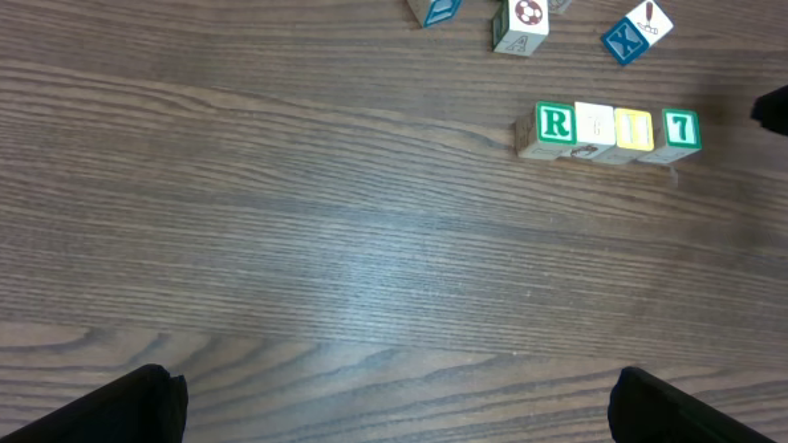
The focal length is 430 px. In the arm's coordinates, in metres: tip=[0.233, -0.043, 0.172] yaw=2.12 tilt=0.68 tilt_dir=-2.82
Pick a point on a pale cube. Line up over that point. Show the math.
Pale cube: pixel (593, 126)
Going straight down, the gripper lands at: (327, 350)
Error right in the picture ~ 0.178 m
Error up in the picture ~ 0.153 m
Picture right, in the arm's axes = (cos(yaw), sin(yaw)) = (cos(2.12), sin(2.12)) = (-0.522, 0.853)
Picture up, in the arm's axes = (-sin(yaw), cos(yaw)) = (-0.853, -0.522)
Move = error right * picture right + error up * picture up = 0.178 * (-0.522, 0.853) + 0.153 * (-0.853, -0.522) = (-0.223, 0.072) m
New position = tip + move = (0.233, -0.043) + (-0.223, 0.072) = (0.010, 0.029) m
Length of the move = sqrt((-0.223)**2 + 0.072**2) = 0.234 m
Lined up already (within 0.02 m)? 0.234 >= 0.02, so no
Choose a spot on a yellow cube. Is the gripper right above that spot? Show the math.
Yellow cube: pixel (633, 127)
Going straight down, the gripper lands at: (327, 350)
Error right in the picture ~ 0.209 m
Error up in the picture ~ 0.154 m
Picture right, in the arm's axes = (cos(yaw), sin(yaw)) = (cos(2.12), sin(2.12)) = (-0.522, 0.853)
Picture up, in the arm's axes = (-sin(yaw), cos(yaw)) = (-0.853, -0.522)
Move = error right * picture right + error up * picture up = 0.209 * (-0.522, 0.853) + 0.154 * (-0.853, -0.522) = (-0.240, 0.098) m
New position = tip + move = (0.233, -0.043) + (-0.240, 0.098) = (-0.007, 0.055) m
Length of the move = sqrt((-0.240)**2 + 0.098**2) = 0.259 m
Lined up (within 0.02 m)? 0.259 >= 0.02, so no
